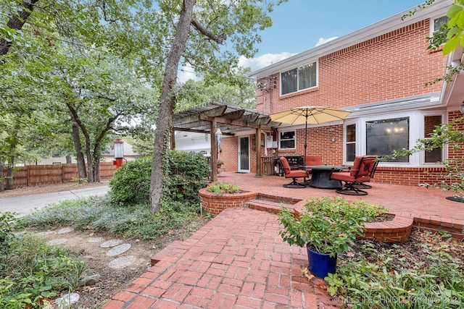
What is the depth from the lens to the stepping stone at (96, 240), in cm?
427.0
